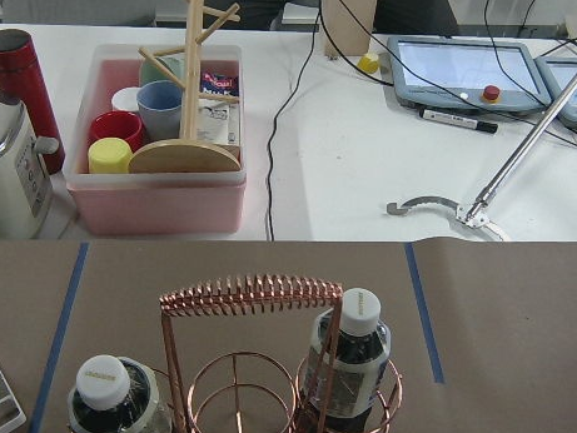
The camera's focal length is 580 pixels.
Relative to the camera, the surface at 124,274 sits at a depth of 0.679 m.
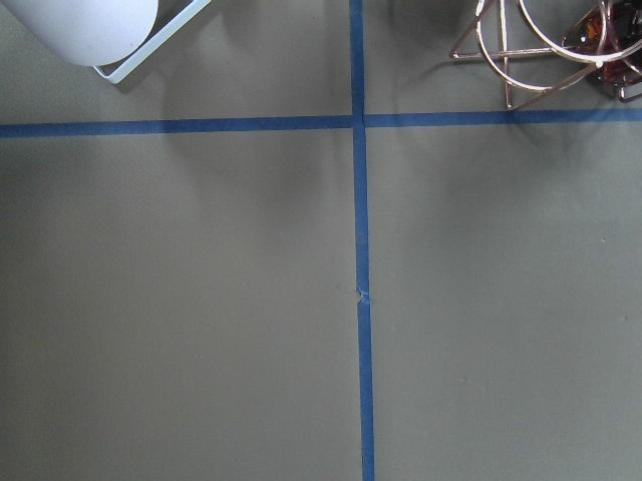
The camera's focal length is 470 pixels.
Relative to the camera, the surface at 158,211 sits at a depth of 0.355 m.
